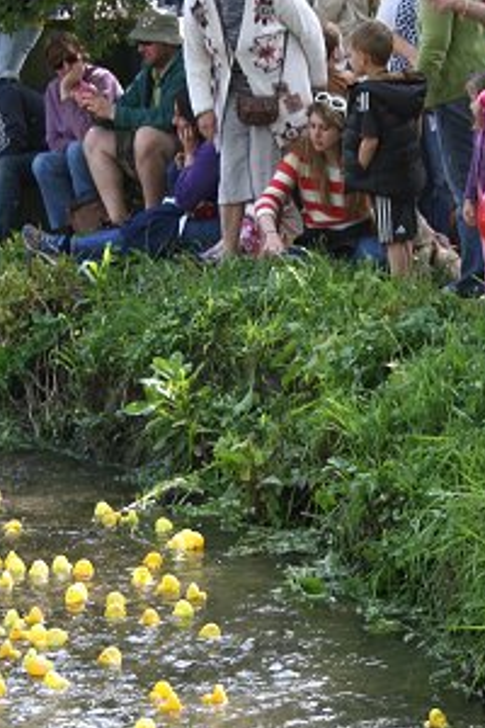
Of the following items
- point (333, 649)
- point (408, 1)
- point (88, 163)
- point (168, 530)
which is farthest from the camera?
point (88, 163)

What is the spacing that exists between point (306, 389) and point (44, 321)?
108 inches

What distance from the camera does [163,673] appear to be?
328 inches

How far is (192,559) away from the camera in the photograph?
1002 centimetres

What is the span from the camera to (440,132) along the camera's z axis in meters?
12.1

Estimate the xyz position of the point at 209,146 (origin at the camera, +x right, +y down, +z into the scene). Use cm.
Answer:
(-17, -115, 1385)

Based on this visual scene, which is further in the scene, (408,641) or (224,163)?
(224,163)

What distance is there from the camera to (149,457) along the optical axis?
12.0 metres

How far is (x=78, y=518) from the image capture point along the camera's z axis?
432 inches

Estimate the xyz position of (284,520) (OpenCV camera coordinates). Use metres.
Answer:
(0.17, 0.62, 10.37)

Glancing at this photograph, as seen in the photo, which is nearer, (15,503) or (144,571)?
(144,571)

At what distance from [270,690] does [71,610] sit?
1417 millimetres

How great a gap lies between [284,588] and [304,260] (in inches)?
125

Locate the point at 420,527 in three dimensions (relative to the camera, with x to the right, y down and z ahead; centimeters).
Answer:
(61, 56, 887)

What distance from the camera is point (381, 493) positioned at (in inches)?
369

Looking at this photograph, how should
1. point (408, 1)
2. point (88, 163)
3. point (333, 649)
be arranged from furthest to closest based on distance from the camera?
point (88, 163), point (408, 1), point (333, 649)

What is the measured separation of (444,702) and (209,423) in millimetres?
3682

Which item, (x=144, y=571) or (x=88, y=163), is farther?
(x=88, y=163)

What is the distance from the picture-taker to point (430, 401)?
959cm

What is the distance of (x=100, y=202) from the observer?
51.2 ft

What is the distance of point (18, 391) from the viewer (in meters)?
13.4

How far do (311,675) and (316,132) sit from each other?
494 centimetres

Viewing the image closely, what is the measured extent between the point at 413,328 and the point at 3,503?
2103 mm
